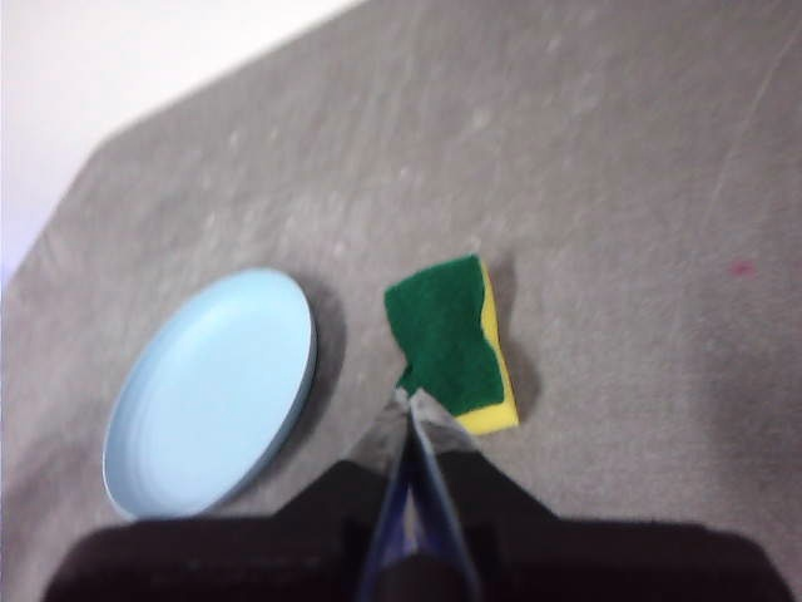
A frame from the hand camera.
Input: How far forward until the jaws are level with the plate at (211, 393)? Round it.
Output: Roughly 27 cm ahead of the tips.
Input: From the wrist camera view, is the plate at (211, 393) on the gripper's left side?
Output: yes
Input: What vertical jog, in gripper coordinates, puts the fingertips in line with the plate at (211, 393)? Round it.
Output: It's 15 cm down.
